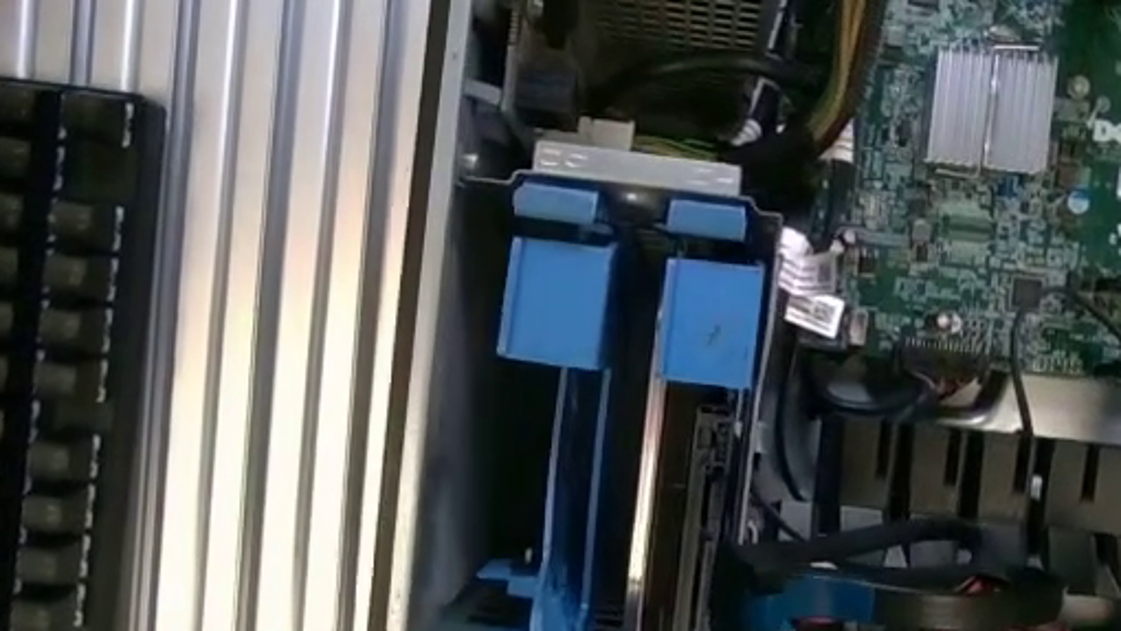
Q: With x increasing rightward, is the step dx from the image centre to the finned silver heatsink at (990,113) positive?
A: yes
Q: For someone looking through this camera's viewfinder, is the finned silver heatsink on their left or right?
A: right
